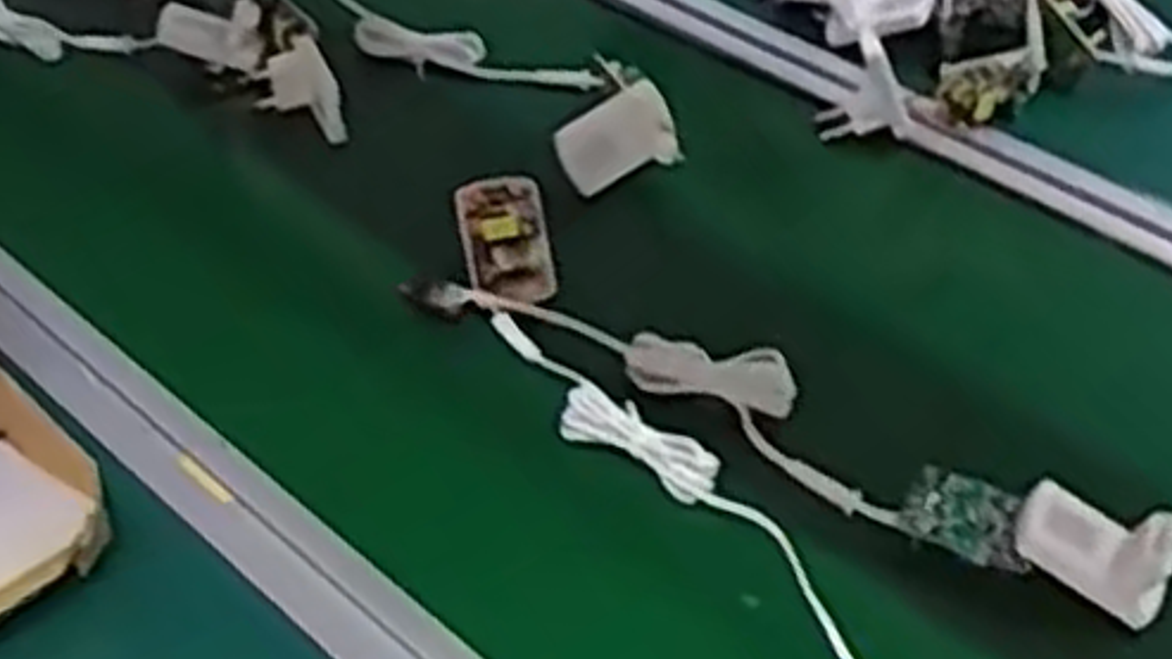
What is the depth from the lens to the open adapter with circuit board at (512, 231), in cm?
77.1
